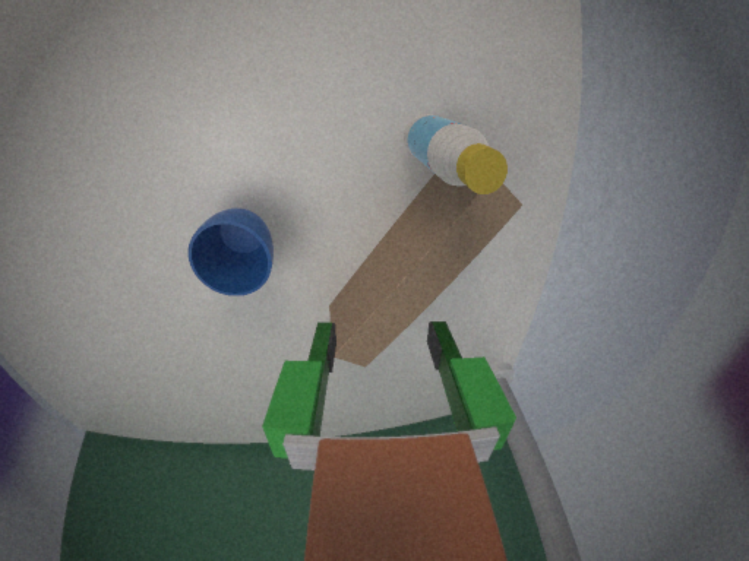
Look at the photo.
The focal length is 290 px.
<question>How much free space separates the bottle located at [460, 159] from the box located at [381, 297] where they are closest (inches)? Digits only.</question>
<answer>0.3</answer>
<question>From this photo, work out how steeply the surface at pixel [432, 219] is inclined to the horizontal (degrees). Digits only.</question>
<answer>90</answer>
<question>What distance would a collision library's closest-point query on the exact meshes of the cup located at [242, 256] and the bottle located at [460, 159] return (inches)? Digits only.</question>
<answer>5.7</answer>
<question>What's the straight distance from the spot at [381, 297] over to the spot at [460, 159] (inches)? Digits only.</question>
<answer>5.6</answer>
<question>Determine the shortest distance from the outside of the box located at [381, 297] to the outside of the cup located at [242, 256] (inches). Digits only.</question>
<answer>3.7</answer>
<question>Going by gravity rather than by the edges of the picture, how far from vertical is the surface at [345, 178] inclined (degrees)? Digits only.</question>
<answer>90</answer>
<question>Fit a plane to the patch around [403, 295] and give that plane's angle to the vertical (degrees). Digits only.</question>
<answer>89</answer>
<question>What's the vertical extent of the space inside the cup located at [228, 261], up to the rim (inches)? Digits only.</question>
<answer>2.1</answer>
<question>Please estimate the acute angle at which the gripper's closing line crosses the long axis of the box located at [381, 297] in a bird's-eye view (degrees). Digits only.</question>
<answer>54</answer>
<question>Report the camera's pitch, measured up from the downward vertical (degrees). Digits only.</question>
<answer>38</answer>
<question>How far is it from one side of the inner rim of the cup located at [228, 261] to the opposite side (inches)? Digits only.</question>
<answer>2.9</answer>
